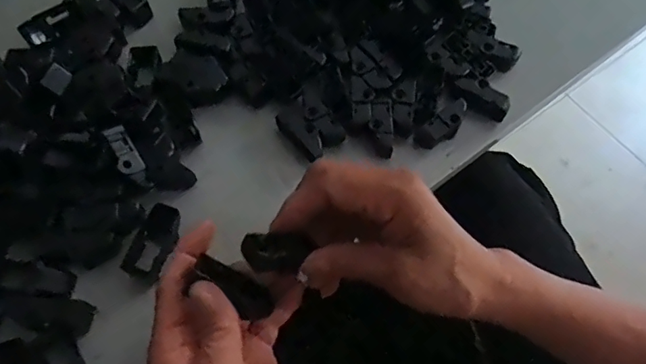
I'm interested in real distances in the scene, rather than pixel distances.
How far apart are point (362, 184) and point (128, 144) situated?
18.2cm

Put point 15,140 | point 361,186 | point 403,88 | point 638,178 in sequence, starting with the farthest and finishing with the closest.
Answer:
point 638,178 → point 403,88 → point 15,140 → point 361,186

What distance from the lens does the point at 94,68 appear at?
389mm

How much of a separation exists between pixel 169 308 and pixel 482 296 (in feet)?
0.547

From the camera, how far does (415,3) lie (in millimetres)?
413

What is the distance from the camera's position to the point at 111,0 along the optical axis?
1.381 feet

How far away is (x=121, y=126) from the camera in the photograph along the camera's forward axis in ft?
1.154

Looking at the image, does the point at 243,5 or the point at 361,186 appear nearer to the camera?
the point at 361,186

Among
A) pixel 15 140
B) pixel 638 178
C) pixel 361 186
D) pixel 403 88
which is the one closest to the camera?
pixel 361 186

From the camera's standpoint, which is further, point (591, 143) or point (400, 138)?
point (591, 143)

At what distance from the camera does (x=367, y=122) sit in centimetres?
37.3

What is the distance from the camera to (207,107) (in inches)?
15.28

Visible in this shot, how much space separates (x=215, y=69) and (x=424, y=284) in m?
0.238

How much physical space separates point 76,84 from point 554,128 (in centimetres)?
90.4

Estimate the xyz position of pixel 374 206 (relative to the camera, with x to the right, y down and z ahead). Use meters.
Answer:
(0.026, 0.012, 0.258)

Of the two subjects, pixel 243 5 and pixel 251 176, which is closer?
pixel 251 176

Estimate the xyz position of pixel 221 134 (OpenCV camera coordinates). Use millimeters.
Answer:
(-77, -36, 384)

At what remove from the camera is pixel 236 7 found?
424 mm

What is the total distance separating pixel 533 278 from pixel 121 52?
34.2 centimetres

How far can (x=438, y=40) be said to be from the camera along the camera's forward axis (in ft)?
1.314

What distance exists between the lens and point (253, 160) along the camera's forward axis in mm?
376

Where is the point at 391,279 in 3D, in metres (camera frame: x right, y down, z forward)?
(0.036, 0.052, 0.267)

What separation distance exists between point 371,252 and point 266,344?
88 mm
